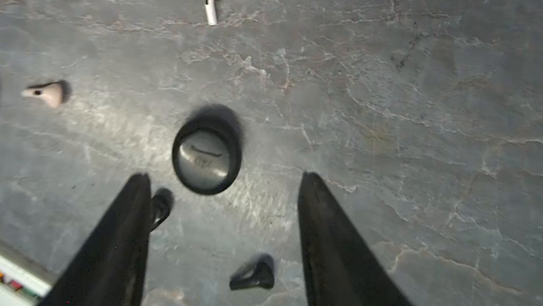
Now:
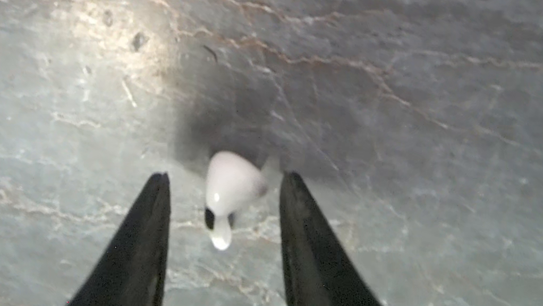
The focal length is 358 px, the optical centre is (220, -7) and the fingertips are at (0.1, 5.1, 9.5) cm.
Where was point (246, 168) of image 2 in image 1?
out of view
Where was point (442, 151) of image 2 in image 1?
out of view
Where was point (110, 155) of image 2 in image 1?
out of view
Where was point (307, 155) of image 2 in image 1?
out of view
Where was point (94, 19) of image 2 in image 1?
out of view
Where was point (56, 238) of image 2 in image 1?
[141, 43]
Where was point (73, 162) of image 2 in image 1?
[151, 1]
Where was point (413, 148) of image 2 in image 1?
out of view
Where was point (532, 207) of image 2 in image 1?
out of view
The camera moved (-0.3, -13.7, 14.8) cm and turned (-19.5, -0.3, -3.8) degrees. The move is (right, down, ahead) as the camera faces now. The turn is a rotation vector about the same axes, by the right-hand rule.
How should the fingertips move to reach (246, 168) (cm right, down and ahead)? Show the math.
In image 1: out of view, so can't triangulate
Estimated depth: about 9.9 cm
Right of the camera: about 0.7 cm
Down from the camera: about 4.5 cm
From the fingertips = (right, down, depth) - fingertips = (0.7, 4.5, 9.9) - (0.1, 5.1, 9.5) = (0.6, -0.6, 0.4) cm
Would the fingertips close on that exact spot? maybe
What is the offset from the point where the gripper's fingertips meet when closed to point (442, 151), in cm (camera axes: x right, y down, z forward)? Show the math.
In image 1: out of view, so can't triangulate
Estimated depth: about 9.5 cm
Right of the camera: about 5.9 cm
Down from the camera: about 3.9 cm
From the fingertips = (right, down, depth) - fingertips = (5.9, 3.9, 9.5) - (0.1, 5.1, 9.5) = (5.8, -1.2, 0.0) cm
Would the fingertips close on that exact spot? no
